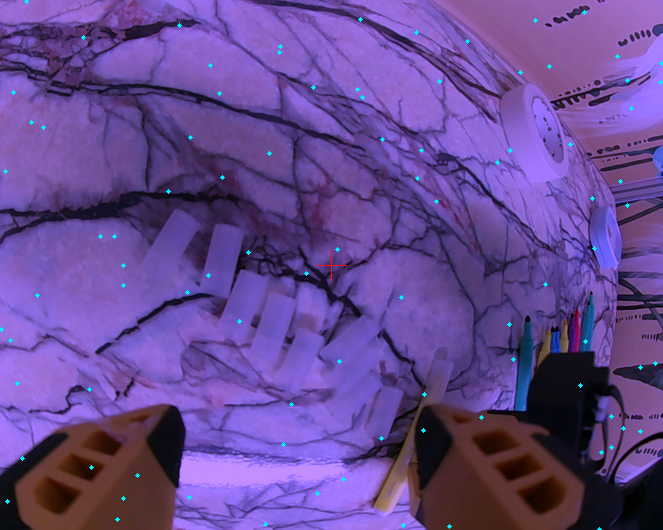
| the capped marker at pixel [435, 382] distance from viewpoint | 8.8 inches. |
